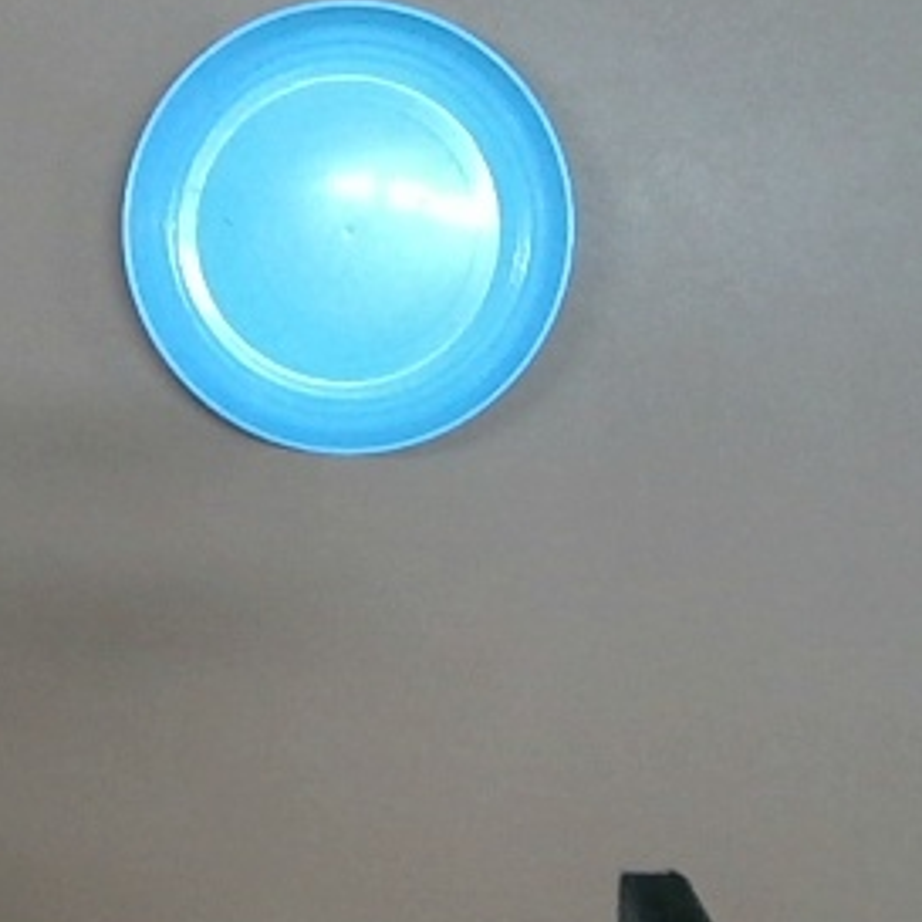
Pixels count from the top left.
Give your best guess for how wide the plate is.
A. 7.8 inches B. 16.6 inches
=> A. 7.8 inches
